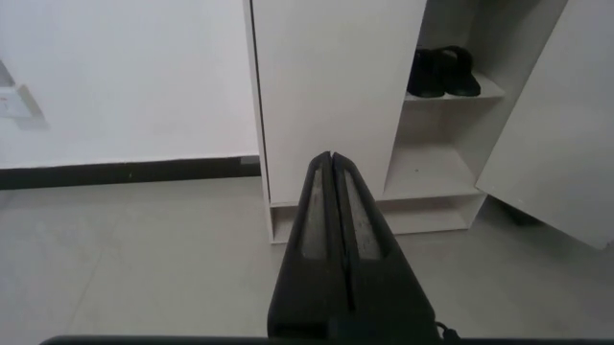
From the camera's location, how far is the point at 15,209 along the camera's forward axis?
0.851 m

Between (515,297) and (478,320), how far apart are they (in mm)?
110

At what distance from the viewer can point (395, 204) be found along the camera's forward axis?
83.7 centimetres

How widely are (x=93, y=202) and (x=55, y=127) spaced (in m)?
0.213

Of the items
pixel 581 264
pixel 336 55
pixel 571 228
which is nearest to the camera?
pixel 336 55

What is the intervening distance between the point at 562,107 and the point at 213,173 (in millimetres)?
810

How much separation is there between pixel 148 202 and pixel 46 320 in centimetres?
32.7

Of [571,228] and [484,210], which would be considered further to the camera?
[484,210]

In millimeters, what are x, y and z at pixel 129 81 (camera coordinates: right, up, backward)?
(-412, 219, -734)

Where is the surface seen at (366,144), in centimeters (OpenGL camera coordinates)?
(11.1, 5.8, -58.0)

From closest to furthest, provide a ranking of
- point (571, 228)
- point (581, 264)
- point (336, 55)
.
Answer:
point (336, 55)
point (571, 228)
point (581, 264)

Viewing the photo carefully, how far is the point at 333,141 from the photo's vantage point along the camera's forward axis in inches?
22.26

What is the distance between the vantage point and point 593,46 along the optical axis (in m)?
0.470

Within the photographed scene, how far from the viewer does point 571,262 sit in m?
0.752

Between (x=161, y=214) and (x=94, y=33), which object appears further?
(x=161, y=214)

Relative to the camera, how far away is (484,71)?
0.685 meters

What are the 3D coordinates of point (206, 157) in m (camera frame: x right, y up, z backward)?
(-0.278, 0.050, -0.886)

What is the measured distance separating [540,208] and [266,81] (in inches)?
23.26

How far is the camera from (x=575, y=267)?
0.742 m

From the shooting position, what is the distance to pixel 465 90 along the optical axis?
1.972 feet

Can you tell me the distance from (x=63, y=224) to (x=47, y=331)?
11.23 inches

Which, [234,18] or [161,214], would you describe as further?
[161,214]

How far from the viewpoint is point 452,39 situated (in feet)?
2.466
